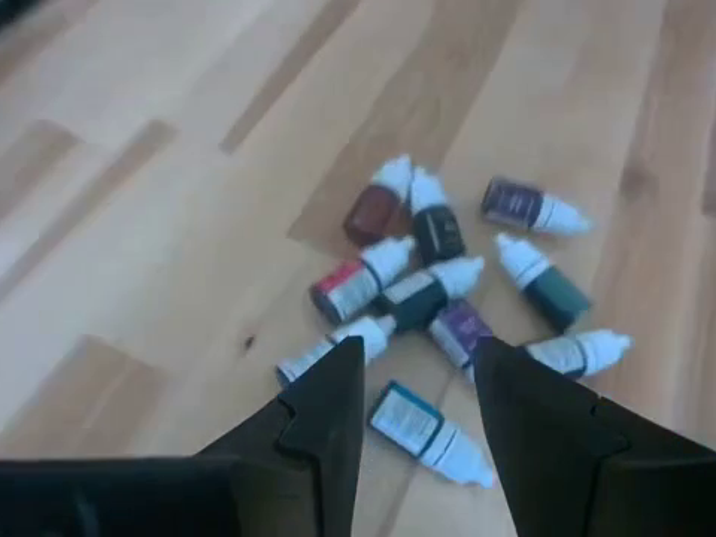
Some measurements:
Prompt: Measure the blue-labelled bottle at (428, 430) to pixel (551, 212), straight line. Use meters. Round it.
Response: That's roughly 0.12 meters.

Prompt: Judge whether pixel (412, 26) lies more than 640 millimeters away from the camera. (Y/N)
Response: N

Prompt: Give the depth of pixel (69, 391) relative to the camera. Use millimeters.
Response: It's about 175 millimeters away.

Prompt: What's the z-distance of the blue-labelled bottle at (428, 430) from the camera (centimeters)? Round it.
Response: Close to 16 centimeters.

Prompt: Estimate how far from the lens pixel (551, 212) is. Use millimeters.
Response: About 216 millimeters.

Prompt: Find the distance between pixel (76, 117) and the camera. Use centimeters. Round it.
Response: Close to 23 centimeters.

